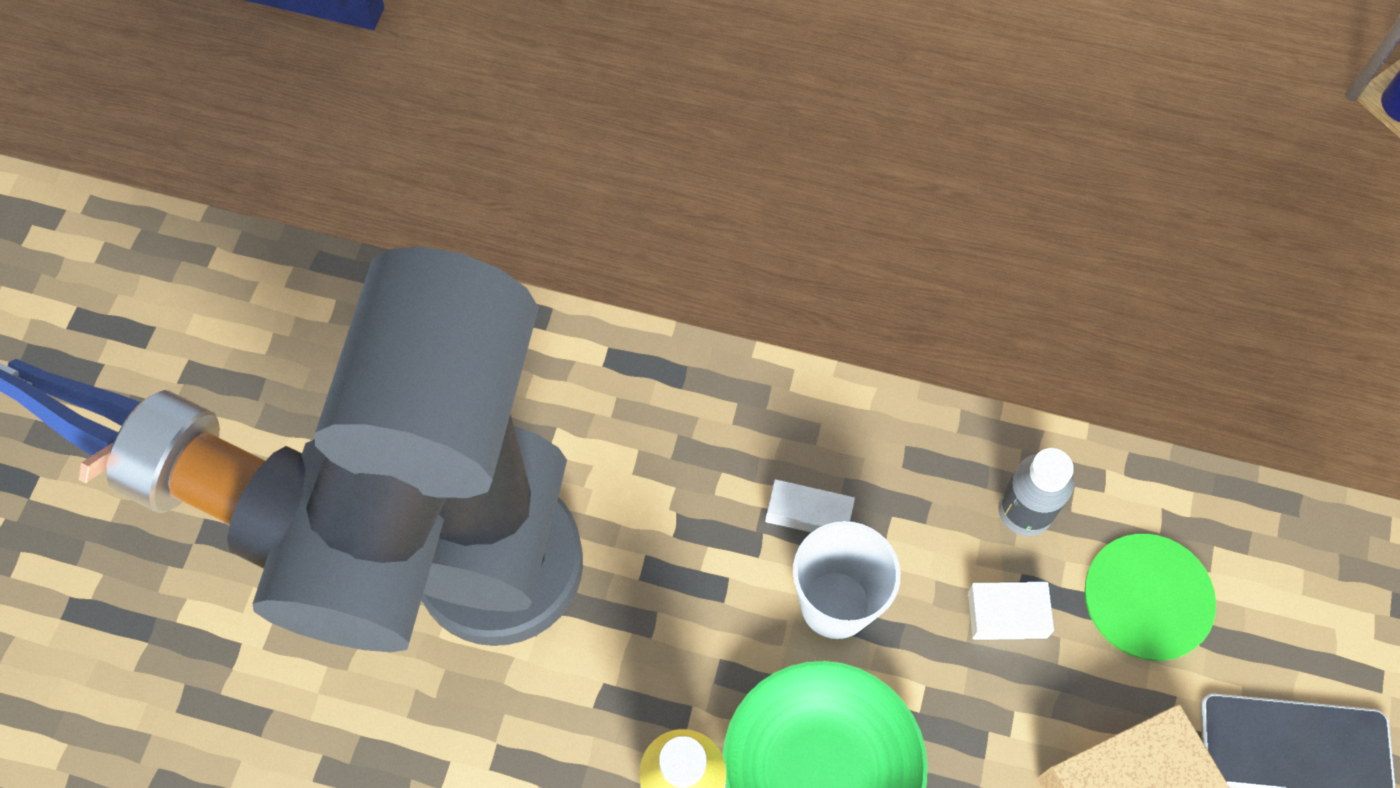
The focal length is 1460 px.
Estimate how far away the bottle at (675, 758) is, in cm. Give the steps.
Real span ≈ 5.5 cm
Opposite edges: (642, 758), (723, 758)
Span in pixels = 723 − 642 = 81 px
Depth = focal length × real span / span in pixels = 1460 × 5.5 / 81 = 99.1 cm
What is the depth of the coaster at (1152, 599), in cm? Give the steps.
Real span ≈ 10.3 cm
Opposite edges: (1102, 549), (1197, 644)
Span in pixels = √((1197 − 1102)² + (644 − 549)²) = 134 px
Depth = focal length × real span / span in pixels = 1460 × 10.3 / 134 = 112.2 cm
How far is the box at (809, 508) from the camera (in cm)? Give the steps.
Real span ≈ 6.6 cm
Opposite edges: (770, 500), (850, 518)
Span in pixels = √((850 − 770)² + (518 − 500)²) = 82 px
Depth = focal length × real span / span in pixels = 1460 × 6.6 / 82 = 117.5 cm
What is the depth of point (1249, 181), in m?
2.093
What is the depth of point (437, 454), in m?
0.797
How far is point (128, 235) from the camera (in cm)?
129.4
